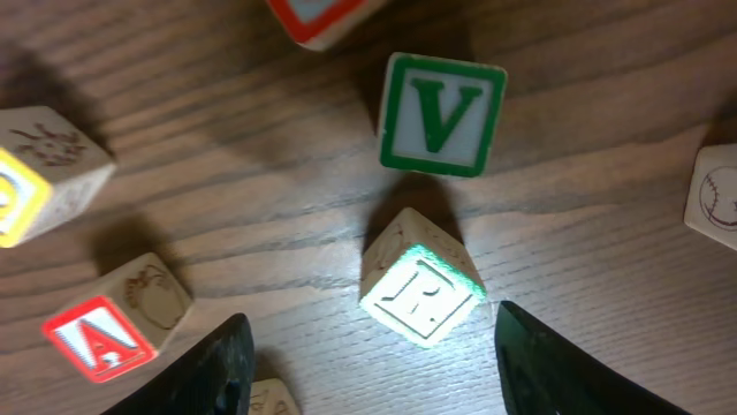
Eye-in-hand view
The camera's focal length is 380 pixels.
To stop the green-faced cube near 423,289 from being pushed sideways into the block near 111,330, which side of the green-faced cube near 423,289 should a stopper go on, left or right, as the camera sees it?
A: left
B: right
A
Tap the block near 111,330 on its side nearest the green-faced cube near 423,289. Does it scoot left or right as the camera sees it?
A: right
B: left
B
